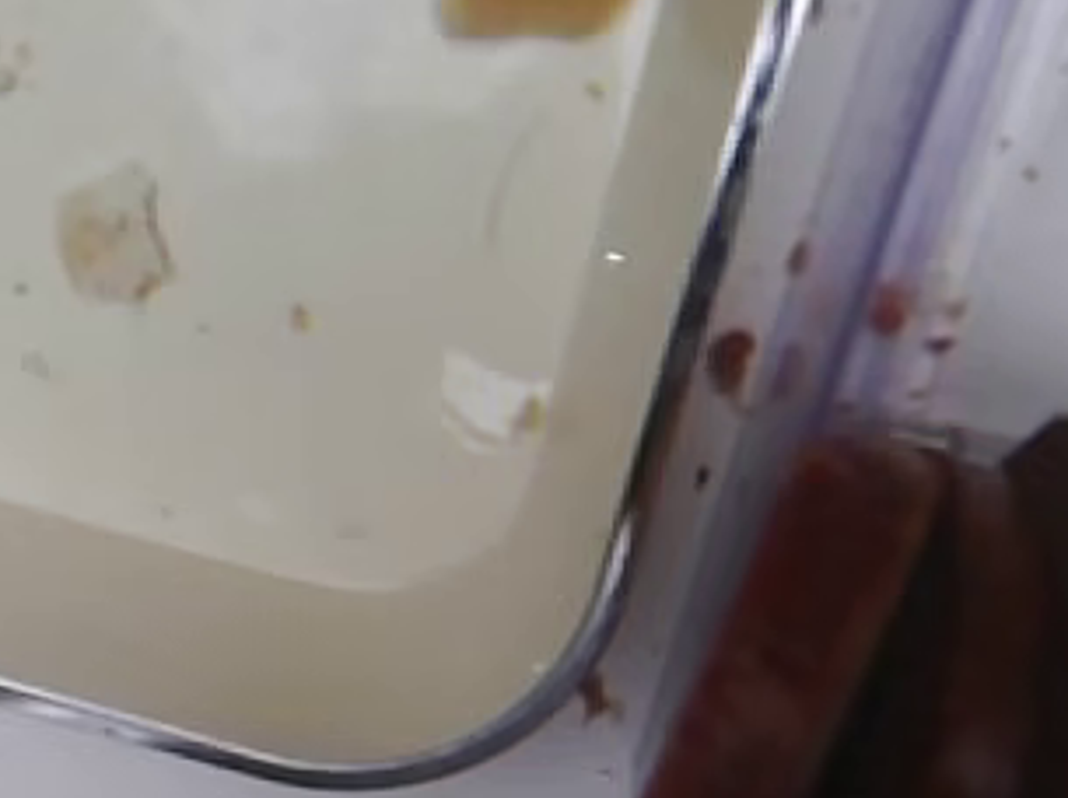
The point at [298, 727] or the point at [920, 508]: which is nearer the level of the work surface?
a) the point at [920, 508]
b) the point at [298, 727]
b
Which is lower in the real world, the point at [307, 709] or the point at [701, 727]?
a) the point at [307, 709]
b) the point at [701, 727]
a
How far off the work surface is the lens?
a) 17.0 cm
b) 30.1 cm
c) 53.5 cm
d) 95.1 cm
a
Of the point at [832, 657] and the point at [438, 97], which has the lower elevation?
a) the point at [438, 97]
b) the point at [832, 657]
a
